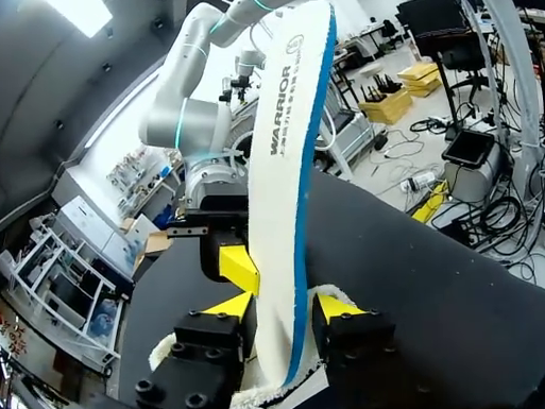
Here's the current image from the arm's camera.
<question>The point at <435, 242> vs the insole near <285, 123>: how much deeper into the scene is the first?</question>
<answer>The gap is 3.1 inches.</answer>
<question>Measured from the camera, is the point at <387, 107> farther than the point at <340, 193>? Return a boolean.</question>
<answer>True</answer>
<question>Estimate how far from the lens the point at <364, 183> is.</question>
<answer>I'd estimate 60.0 inches.</answer>
<question>I'd like to know the distance between the point at <435, 242> and the insole near <285, 123>.</question>
<answer>Around 7.5 inches.</answer>
<question>The point at <369, 31> is how far from the camera?</question>
<answer>Its depth is about 163.0 inches.</answer>
<question>Give me the direct distance from the point at <340, 193> to the point at <424, 251>.</question>
<answer>Straight line: 6.8 inches.</answer>
<question>The point at <424, 251> — depth?</question>
<answer>Depth: 7.2 inches.</answer>
